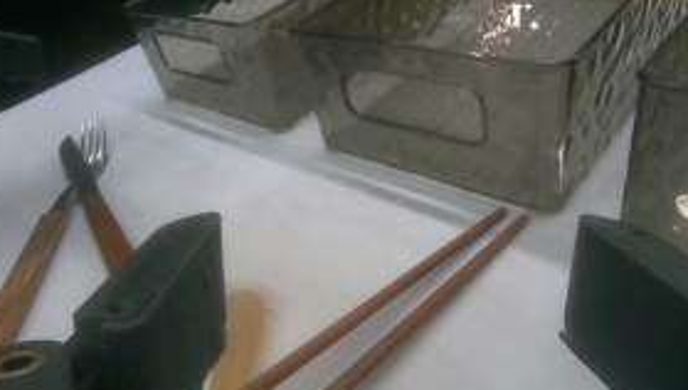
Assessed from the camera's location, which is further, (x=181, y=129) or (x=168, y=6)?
(x=168, y=6)

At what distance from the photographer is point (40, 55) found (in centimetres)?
30.6

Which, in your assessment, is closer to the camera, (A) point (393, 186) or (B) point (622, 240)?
(B) point (622, 240)

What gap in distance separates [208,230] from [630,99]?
0.265m

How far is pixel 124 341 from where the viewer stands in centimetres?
6.3

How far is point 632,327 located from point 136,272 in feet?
0.237

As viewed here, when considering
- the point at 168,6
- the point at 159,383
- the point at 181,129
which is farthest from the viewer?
the point at 168,6

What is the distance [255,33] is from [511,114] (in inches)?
6.49

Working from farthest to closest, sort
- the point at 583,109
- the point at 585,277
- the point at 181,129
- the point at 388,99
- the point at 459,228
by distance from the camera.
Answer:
the point at 181,129, the point at 388,99, the point at 459,228, the point at 583,109, the point at 585,277

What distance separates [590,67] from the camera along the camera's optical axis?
8.66 inches

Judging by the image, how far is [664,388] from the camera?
0.071 m

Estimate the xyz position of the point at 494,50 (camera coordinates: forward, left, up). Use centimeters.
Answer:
(38.7, -10.8, 10.3)

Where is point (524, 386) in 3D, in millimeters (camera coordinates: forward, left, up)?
(186, -63, -67)

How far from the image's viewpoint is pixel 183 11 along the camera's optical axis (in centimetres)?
44.2

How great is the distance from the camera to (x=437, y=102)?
0.262m

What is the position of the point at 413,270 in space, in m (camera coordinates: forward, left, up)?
(0.235, -0.030, -0.033)

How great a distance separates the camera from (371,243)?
0.854 feet

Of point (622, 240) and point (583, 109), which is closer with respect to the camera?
point (622, 240)

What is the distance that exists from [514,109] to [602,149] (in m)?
0.079

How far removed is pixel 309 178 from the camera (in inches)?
12.33

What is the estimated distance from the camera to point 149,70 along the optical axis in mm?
502

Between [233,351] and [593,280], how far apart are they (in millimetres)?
168
